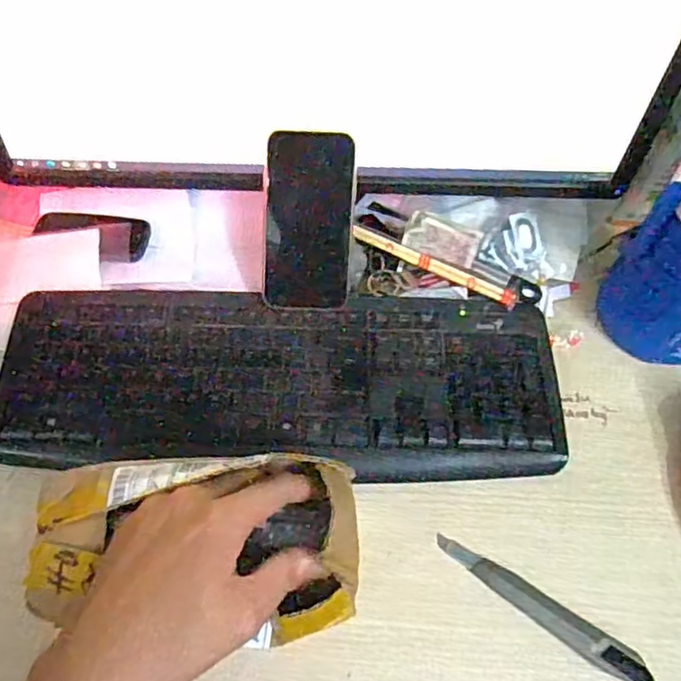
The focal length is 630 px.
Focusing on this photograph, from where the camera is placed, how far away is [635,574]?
476 millimetres

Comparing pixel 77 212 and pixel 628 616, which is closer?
pixel 628 616

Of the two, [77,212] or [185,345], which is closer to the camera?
[185,345]

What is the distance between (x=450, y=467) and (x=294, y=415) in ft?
0.408

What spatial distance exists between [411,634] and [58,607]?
9.11 inches

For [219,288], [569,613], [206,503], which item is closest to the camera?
[206,503]

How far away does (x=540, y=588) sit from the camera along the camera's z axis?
46.4 cm

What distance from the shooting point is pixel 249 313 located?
20.93 inches

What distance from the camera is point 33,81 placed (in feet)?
1.551

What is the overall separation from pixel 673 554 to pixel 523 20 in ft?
1.385

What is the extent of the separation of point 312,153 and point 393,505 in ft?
0.924

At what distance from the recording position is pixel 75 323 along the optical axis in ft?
1.693

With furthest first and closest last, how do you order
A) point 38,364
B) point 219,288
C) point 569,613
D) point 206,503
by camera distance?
point 219,288 → point 38,364 → point 569,613 → point 206,503

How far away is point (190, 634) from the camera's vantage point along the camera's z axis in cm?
32.3

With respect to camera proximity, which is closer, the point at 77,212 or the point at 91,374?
the point at 91,374

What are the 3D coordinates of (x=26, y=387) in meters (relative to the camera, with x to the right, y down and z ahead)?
(-0.250, 0.037, 0.491)

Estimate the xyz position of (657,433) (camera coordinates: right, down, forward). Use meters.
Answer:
(0.258, 0.075, 0.538)

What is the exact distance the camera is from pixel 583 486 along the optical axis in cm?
50.9

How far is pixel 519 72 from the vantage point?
515mm

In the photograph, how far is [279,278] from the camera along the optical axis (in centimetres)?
52.7

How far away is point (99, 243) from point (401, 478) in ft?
1.114

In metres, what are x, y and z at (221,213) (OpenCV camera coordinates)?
(-0.114, -0.120, 0.586)

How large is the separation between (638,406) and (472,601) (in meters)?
0.220
